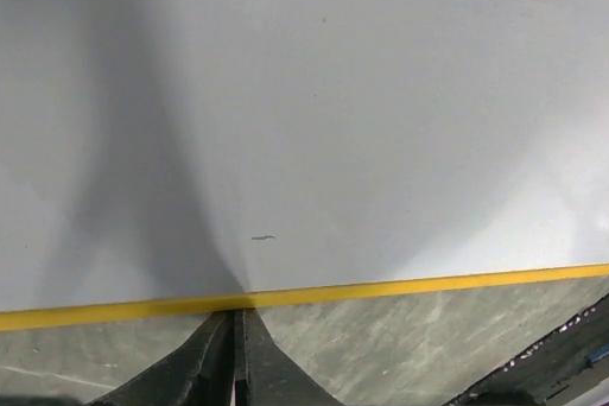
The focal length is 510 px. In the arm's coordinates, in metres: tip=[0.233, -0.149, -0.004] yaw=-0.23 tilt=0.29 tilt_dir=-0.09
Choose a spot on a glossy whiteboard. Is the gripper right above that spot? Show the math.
Glossy whiteboard: at (54, 134)
Where the gripper would land: (229, 311)
Error right in the picture ~ -0.031 m
Error up in the picture ~ 0.069 m
Picture right, in the arm's axes = (cos(yaw), sin(yaw)) = (cos(-0.23), sin(-0.23)) = (0.974, -0.228)
Picture up, in the arm's axes = (-sin(yaw), cos(yaw)) = (0.228, 0.974)
Move = error right * picture right + error up * picture up = -0.031 * (0.974, -0.228) + 0.069 * (0.228, 0.974) = (-0.014, 0.074) m
Goal = tip + move = (0.233, -0.149) + (-0.014, 0.074) = (0.219, -0.075) m
Distance to move = sqrt((-0.014)**2 + 0.074**2) = 0.075 m
Lined up (within 0.02 m)? 0.075 >= 0.02, so no
